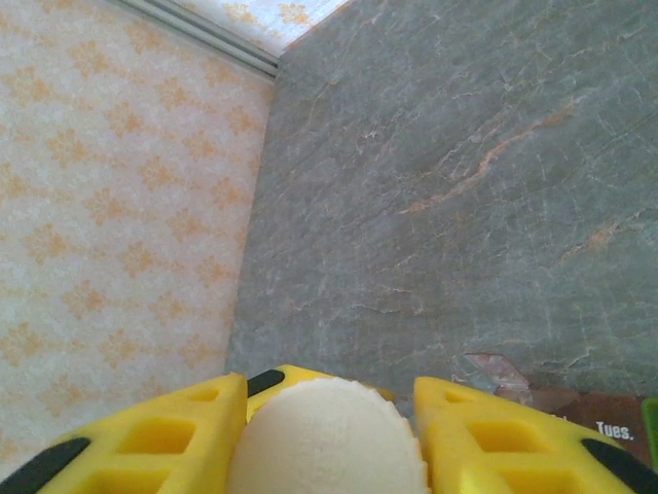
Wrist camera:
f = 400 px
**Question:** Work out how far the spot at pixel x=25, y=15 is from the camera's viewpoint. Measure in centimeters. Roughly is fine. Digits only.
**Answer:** 56

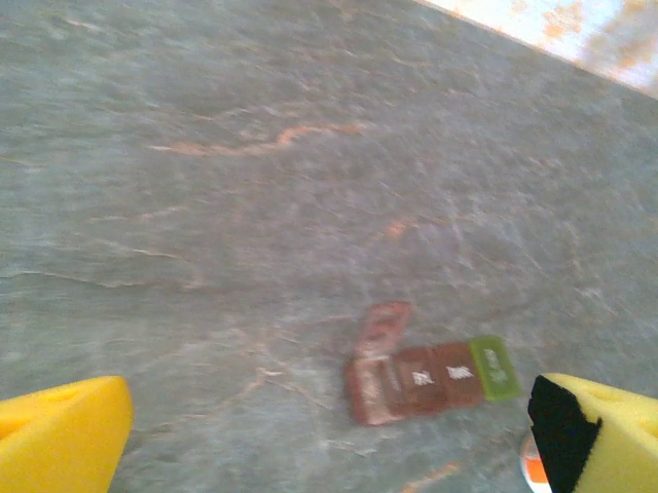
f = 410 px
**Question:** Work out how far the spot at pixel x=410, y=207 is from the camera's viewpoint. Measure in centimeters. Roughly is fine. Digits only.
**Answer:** 34

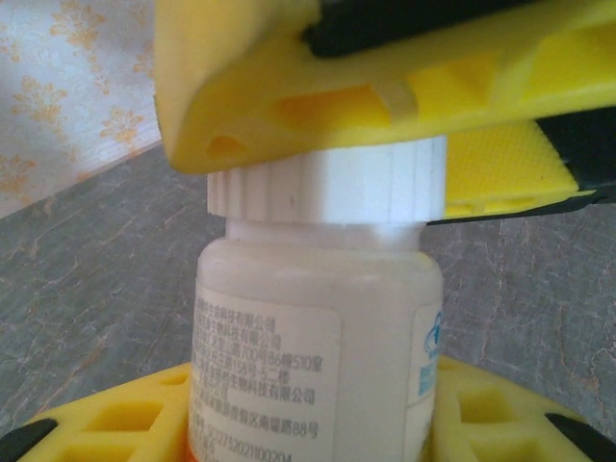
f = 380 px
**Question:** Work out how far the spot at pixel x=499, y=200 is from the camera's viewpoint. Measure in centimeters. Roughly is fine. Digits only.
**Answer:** 8

